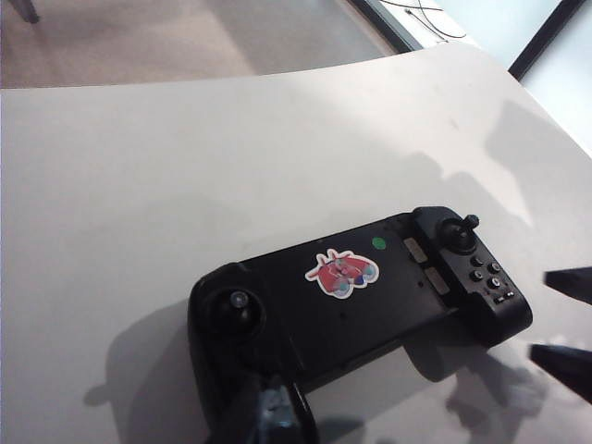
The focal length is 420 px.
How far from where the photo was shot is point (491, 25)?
5.083 feet

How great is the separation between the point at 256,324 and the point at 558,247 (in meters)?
0.308

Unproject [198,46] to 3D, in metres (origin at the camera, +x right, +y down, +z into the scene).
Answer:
(-0.388, -0.650, 1.553)

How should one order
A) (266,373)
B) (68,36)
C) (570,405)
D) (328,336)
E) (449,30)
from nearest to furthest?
(266,373) < (328,336) < (570,405) < (68,36) < (449,30)

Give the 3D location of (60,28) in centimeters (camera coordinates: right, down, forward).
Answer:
(-81.5, -65.4, 141.0)

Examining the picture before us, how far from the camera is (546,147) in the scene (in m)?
0.477

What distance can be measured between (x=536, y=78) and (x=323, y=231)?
1341mm

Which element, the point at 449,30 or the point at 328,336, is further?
the point at 449,30

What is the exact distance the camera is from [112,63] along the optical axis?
54.45 inches

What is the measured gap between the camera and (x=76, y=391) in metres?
0.218

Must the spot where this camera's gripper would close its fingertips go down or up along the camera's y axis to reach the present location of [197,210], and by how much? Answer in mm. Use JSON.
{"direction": "up", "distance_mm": 47}

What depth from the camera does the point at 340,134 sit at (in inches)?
15.45

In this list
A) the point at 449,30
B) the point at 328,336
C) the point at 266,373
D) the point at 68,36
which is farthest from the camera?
the point at 449,30

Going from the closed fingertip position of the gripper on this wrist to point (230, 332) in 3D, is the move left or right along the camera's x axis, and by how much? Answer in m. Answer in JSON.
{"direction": "left", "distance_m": 0.028}

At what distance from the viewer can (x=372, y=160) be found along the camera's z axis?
0.384m

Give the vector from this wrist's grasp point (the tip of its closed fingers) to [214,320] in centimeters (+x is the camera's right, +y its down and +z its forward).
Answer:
(-3.7, 1.3, 12.3)

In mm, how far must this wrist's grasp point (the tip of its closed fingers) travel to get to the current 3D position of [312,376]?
135

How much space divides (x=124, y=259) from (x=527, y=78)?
4.855 ft

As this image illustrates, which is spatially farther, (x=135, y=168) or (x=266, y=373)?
(x=135, y=168)

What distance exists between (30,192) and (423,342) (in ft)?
0.916

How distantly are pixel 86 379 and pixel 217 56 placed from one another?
151.4 cm

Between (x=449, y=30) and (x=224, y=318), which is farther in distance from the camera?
(x=449, y=30)

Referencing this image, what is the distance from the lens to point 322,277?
26.2 cm

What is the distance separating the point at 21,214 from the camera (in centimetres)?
26.3

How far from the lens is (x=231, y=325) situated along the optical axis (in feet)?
0.718

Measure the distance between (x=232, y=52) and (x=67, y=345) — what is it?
60.81 inches

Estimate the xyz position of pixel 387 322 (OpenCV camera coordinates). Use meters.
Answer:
(0.051, 0.061, 0.259)
